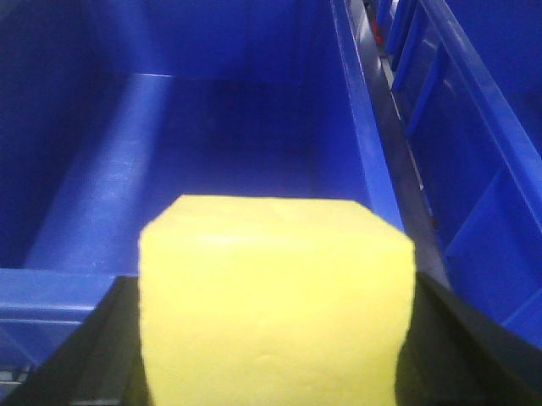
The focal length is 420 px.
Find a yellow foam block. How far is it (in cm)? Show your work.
Location: (276, 304)
Endpoints: (140, 300), (412, 300)
Apparent span = 412 - 140 = 272 px
Actual span ≈ 5.0 cm
Distance from the camera = focal length × actual span / apparent span = 420 × 5.0 / 272 = 7.7 cm
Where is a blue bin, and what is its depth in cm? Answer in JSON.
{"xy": [58, 288], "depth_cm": 21.1}
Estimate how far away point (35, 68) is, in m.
0.438
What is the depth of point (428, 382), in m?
0.073
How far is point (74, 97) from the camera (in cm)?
53.0
